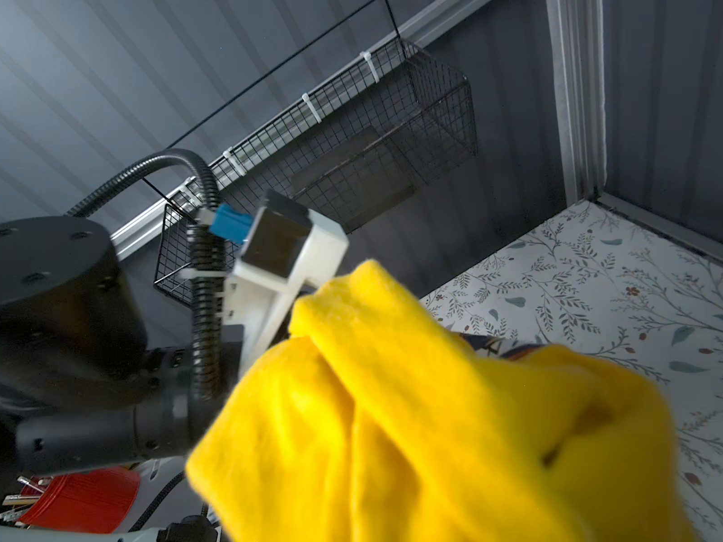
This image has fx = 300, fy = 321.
Query: Depth of the spot at (533, 117) from the viewer? Answer in cm.
Result: About 49.2 centimetres
Query: Need the closer of the spot at (581, 80) and the spot at (102, 496) to the camera.
Result: The spot at (581, 80)
Query: Measure the straight-line distance from the spot at (102, 496) to the spot at (532, 205). Answer in cm.
Result: About 95.5 centimetres
Query: Which of the spot at (585, 217) and the spot at (351, 85) is at the front, depth-wise?
Result: The spot at (351, 85)
Query: What depth does the camera see the spot at (505, 49) at? Answer in cm.
Result: About 42.7 centimetres
Query: Could you estimate how far the spot at (532, 205) is from the camera? Answer in cm.
Result: About 58.4 centimetres
